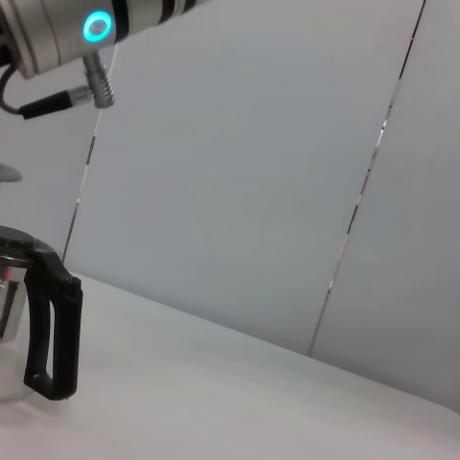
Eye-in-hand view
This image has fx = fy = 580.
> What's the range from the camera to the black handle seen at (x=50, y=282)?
43.1 cm
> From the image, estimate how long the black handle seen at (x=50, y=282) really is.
11.0 cm
